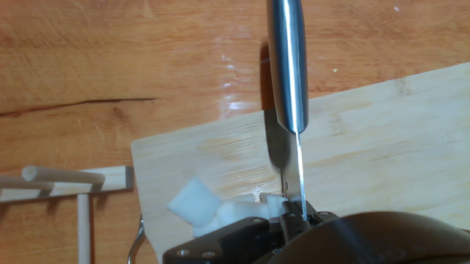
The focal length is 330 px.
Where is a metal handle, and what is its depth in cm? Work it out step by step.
Location: (286, 29)
Edge pixels: (271, 67), (306, 65)
Size in the image = √((306 − 271)² + (67 − 65)²) = 35 px
Real size ≈ 1.9 cm
Distance = focal length × real size / size in the image = 330 × 1.9 / 35 = 17.9 cm
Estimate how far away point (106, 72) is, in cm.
31.4
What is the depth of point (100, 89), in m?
0.31
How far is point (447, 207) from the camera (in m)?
0.27
